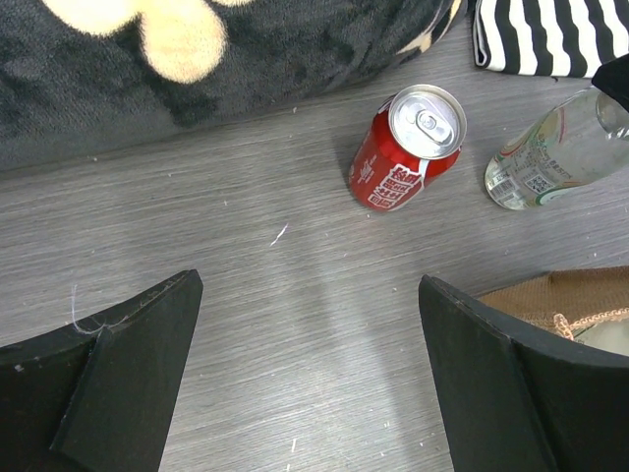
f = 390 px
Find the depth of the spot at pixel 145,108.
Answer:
Looks like 23.0 cm.
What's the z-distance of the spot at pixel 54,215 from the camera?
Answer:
Approximately 32.4 cm.
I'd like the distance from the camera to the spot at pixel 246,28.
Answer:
20.4 cm or so.
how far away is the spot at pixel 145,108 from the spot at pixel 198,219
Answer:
I'd say 12.4 cm.
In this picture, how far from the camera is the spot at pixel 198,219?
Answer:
Depth: 33.7 cm.
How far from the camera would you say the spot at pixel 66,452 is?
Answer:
It's roughly 7.3 cm from the lens.
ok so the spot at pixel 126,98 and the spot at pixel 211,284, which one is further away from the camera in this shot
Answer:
The spot at pixel 211,284 is the farther one.
